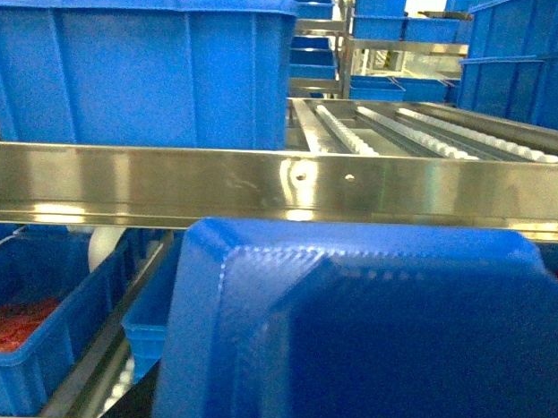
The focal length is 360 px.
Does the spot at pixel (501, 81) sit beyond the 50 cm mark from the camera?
Yes.
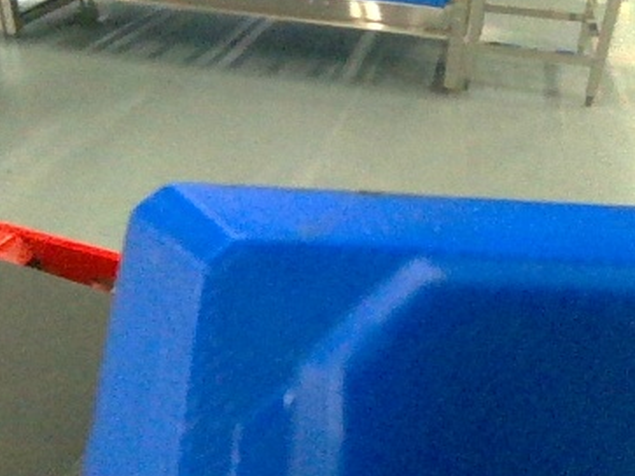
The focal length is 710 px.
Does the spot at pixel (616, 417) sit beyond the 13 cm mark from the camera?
No.
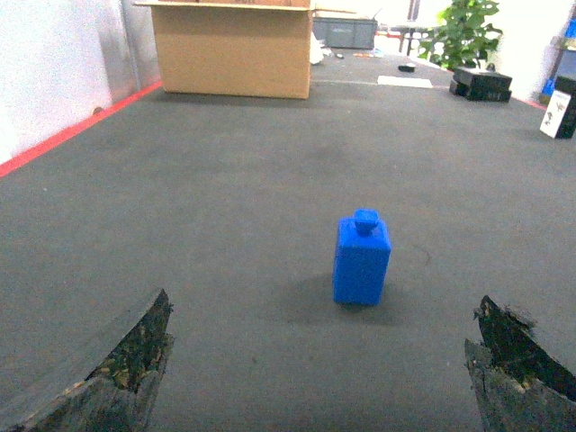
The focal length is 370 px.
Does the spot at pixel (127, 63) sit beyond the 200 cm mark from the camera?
No.
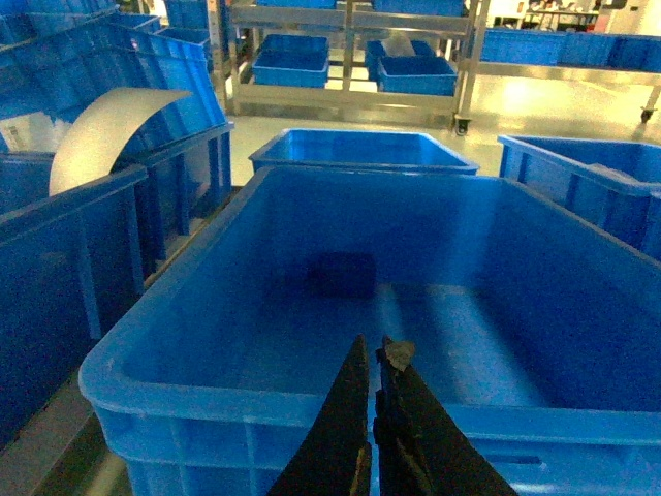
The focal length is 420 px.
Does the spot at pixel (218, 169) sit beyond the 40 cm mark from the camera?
Yes.
